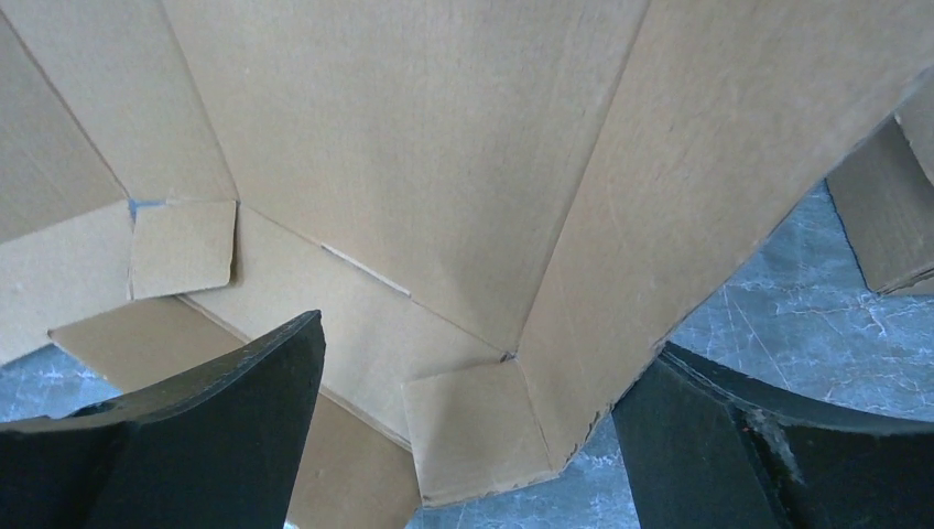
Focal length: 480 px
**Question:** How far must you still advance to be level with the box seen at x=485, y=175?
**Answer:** roughly 38mm

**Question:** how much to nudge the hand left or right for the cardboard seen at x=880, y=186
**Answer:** right: 206mm

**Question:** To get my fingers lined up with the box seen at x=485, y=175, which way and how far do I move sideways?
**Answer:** right: 8mm

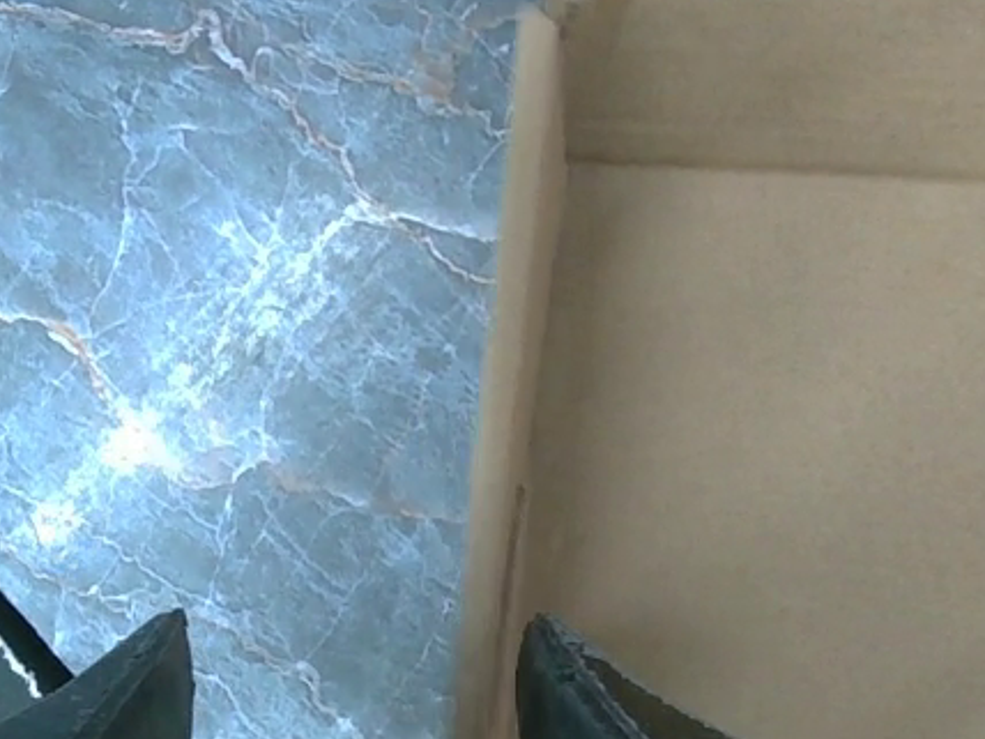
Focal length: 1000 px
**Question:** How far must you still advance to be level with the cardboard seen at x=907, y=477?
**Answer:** roughly 34mm

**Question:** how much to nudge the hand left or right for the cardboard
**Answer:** right: 97mm

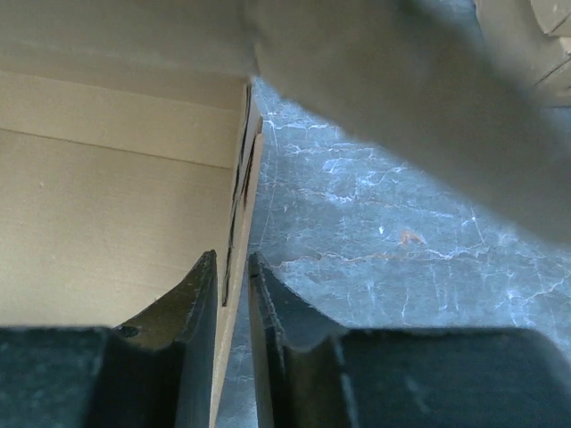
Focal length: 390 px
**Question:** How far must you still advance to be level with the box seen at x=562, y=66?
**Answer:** roughly 172mm

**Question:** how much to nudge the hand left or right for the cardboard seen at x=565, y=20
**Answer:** right: 220mm

